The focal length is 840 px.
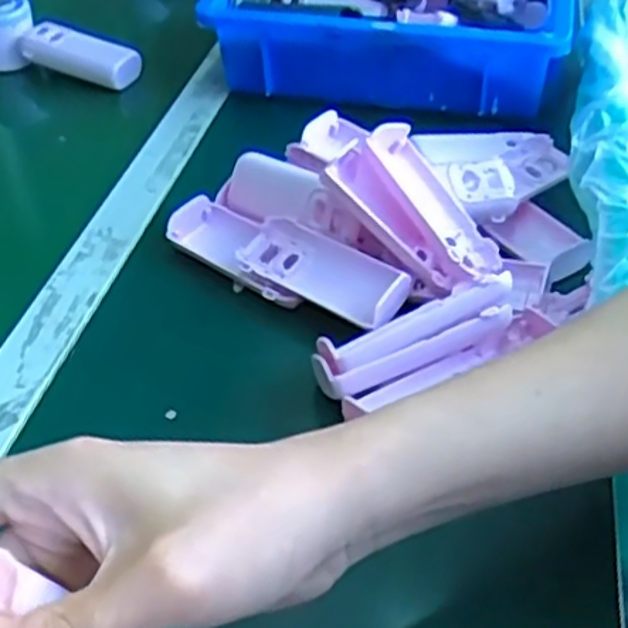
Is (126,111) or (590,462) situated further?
(126,111)

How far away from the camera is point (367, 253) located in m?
0.516

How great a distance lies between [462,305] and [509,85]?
11.09 inches

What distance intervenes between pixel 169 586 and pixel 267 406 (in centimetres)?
30.1

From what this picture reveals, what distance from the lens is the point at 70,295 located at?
0.524m

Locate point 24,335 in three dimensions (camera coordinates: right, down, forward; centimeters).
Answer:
(-16.8, 1.2, 49.8)

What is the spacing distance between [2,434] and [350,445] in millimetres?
239

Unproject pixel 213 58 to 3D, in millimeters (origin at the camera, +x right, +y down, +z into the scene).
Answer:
(-88, -223, 732)

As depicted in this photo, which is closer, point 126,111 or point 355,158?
point 355,158

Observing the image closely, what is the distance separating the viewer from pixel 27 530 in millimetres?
266

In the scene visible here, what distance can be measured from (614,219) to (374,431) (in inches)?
9.29

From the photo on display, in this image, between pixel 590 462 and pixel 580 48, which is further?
pixel 580 48

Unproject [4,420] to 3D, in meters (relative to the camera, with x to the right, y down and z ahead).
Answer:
(-0.162, 0.056, 0.452)

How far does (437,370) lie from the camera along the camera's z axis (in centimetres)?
43.6

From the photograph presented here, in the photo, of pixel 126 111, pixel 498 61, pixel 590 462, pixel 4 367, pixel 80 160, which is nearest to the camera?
pixel 590 462

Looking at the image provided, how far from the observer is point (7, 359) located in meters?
0.486

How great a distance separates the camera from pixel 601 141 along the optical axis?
0.508 m

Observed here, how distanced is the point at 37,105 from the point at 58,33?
7.7 centimetres

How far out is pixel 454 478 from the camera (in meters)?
0.289

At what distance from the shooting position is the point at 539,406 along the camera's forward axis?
0.972 feet

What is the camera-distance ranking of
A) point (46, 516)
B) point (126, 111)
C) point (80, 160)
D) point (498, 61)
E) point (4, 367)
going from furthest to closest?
point (80, 160)
point (126, 111)
point (498, 61)
point (4, 367)
point (46, 516)

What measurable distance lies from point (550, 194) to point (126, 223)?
287mm

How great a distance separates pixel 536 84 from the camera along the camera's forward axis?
64.2cm
